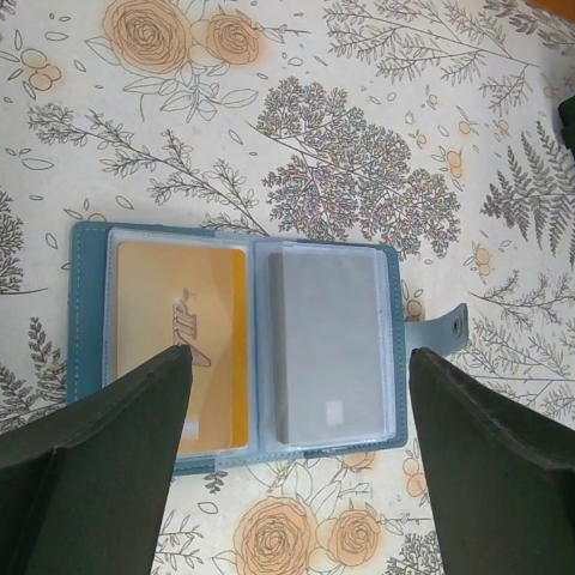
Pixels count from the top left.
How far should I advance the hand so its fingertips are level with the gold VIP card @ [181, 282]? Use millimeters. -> approx. 60 mm
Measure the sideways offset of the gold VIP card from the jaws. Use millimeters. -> left: 51 mm
